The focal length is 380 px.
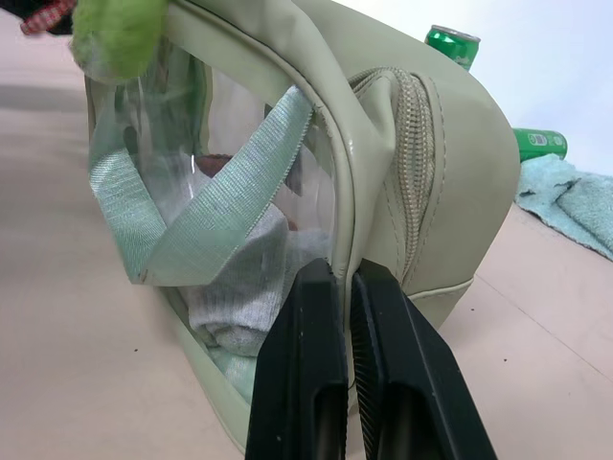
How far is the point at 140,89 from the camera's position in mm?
179

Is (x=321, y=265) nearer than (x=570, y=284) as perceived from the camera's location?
Yes

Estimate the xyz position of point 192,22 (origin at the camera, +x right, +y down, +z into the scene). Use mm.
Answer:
(-38, -71, 129)

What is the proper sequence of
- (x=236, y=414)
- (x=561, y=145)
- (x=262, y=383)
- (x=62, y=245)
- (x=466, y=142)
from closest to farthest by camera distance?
(x=262, y=383) → (x=466, y=142) → (x=236, y=414) → (x=62, y=245) → (x=561, y=145)

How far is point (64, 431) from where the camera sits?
0.496 feet

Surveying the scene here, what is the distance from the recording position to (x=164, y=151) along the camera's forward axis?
19.5cm

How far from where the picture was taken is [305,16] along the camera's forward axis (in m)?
0.11

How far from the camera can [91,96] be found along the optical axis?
0.650ft

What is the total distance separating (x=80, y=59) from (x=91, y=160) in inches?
1.72

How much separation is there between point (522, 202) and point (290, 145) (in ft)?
1.34

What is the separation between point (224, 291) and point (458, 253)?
8.8cm

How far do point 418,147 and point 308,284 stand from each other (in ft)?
0.17

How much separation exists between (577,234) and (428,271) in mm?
358

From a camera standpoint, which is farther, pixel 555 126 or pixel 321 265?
pixel 555 126

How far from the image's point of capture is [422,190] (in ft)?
0.36

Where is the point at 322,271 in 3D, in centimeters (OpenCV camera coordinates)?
(0.5, 0.9, 8.7)

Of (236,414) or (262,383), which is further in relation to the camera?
(236,414)

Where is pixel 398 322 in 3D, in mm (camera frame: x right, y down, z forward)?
(18, 17, 71)

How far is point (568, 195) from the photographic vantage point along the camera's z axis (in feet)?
1.38

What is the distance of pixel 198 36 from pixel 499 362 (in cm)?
24.1

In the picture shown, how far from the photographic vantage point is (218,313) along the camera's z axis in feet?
0.49

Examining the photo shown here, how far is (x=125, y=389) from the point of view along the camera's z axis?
170 millimetres

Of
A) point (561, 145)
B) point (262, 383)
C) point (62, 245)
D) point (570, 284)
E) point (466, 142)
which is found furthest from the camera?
point (561, 145)
